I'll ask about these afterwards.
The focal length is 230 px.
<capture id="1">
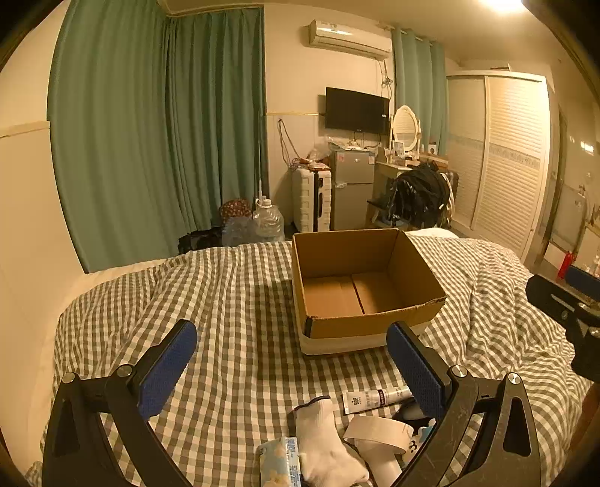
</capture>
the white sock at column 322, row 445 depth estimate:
181 millimeters
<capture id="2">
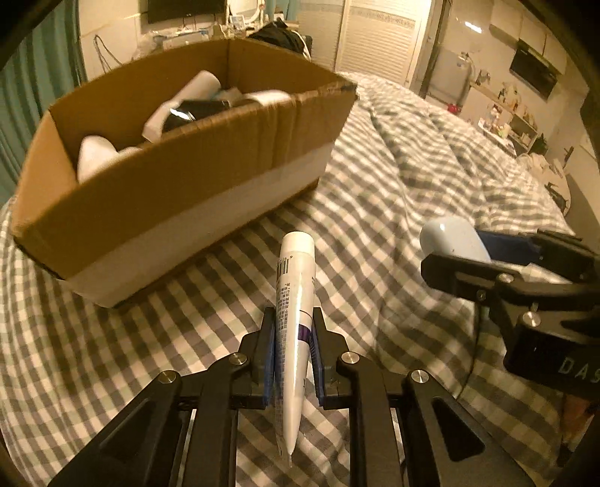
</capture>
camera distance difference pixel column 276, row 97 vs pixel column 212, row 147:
50 millimeters
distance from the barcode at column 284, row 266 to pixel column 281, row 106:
81 millimeters
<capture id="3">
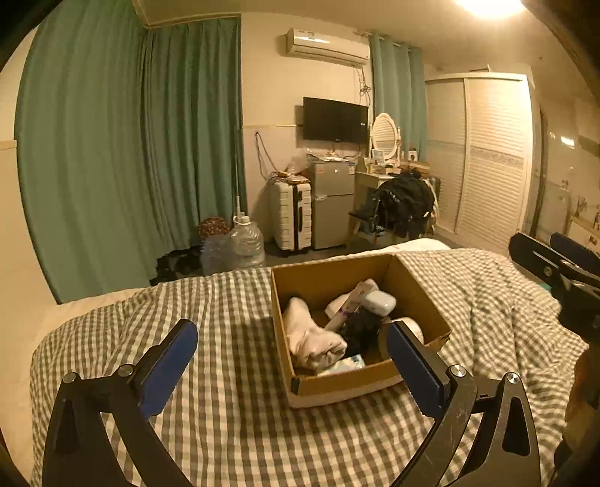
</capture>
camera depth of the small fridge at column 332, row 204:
1938 millimeters
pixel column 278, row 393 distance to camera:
273 millimeters
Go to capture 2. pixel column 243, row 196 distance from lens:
131 millimeters
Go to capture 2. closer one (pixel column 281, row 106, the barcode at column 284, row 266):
pixel column 281, row 106
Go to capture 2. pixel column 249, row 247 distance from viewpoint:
172 millimeters
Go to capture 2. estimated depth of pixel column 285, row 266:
118 millimeters
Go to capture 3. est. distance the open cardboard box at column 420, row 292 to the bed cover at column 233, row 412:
306 millimeters
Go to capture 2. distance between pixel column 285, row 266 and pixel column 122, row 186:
85 millimeters
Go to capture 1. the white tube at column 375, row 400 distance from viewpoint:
252 millimeters
